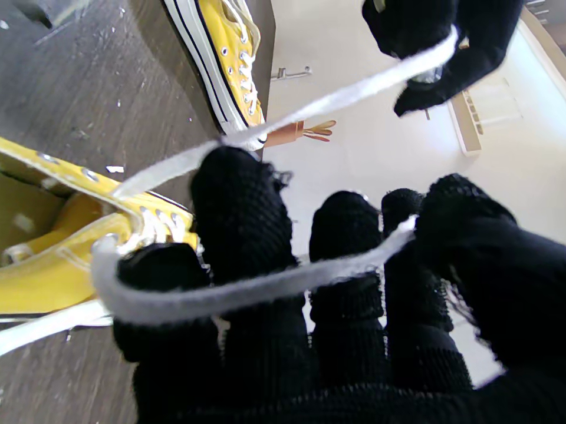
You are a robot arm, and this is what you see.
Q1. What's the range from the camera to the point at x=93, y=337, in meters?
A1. about 0.221 m

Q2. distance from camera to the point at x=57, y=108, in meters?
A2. about 0.202 m

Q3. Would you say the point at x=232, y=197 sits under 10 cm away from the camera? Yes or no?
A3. yes

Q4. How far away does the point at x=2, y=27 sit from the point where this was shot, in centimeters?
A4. about 17.2 cm

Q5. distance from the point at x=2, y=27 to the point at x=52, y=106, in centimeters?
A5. about 4.1 cm

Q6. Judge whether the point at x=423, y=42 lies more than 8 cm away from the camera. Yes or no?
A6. yes

